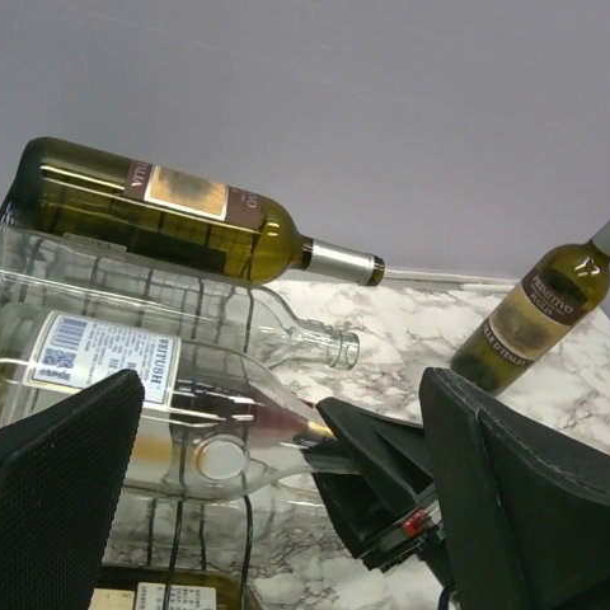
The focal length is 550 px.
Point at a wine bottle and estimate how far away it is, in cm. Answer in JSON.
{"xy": [561, 291], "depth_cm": 55.2}
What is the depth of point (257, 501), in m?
0.464
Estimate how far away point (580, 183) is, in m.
0.760
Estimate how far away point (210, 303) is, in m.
0.427
